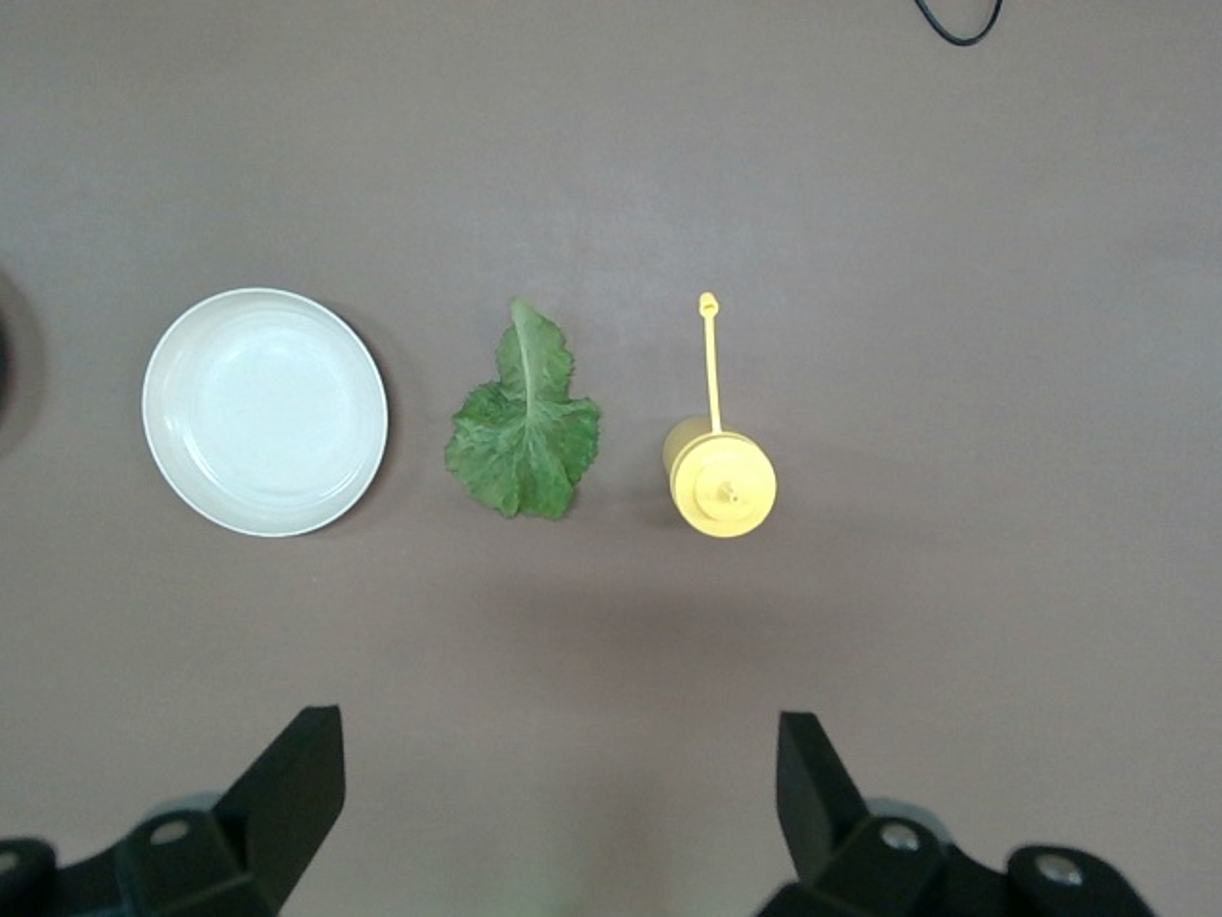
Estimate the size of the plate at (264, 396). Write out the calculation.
Physical span ≈ 19.9 cm
Edges: (264, 289), (264, 535)
Span in pixels = 535 − 289 = 246 px
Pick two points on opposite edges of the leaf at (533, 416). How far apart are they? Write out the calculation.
Physical span ≈ 14.2 cm
Edges: (488, 505), (568, 350)
Span in pixels = √((568 − 488)² + (505 − 350)²) = 174 px
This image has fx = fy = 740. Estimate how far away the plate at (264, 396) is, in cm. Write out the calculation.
Depth = focal length × physical span / span in pixels = 740 × 19.9 / 246 = 59.9 cm
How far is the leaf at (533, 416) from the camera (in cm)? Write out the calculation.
Depth = focal length × physical span / span in pixels = 740 × 14.2 / 174 = 60.4 cm
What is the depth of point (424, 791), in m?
0.65
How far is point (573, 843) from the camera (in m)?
0.66
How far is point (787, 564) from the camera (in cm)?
61.7
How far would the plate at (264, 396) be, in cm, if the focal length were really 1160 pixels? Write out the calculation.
Depth = focal length × physical span / span in pixels = 1160 × 19.9 / 246 = 93.8 cm
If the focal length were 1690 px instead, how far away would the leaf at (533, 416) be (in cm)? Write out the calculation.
Depth = focal length × physical span / span in pixels = 1690 × 14.2 / 174 = 137.9 cm
